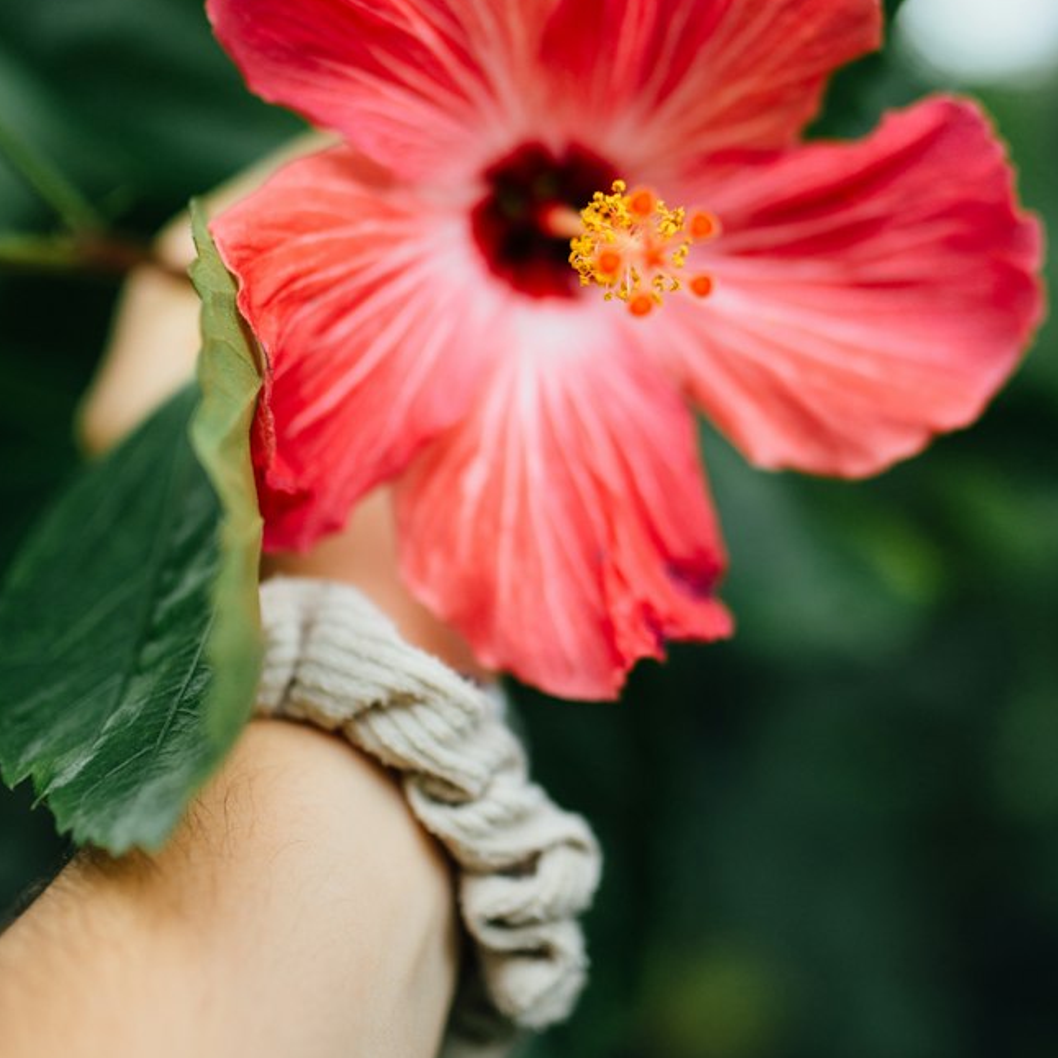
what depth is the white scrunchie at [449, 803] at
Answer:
The z-distance from the camera to the white scrunchie at [449, 803] is 0.325 metres.
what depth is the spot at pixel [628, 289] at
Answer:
The z-distance from the camera to the spot at pixel [628, 289] is 0.348 metres.
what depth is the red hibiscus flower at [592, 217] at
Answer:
The z-distance from the camera to the red hibiscus flower at [592, 217] is 0.349 metres.
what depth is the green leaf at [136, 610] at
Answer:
The z-distance from the camera to the green leaf at [136, 610] is 0.314 metres.
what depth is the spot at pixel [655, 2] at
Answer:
The z-distance from the camera to the spot at pixel [655, 2] is 0.327 metres.
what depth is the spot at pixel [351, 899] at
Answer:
The z-distance from the camera to the spot at pixel [351, 899] is 0.305 metres.
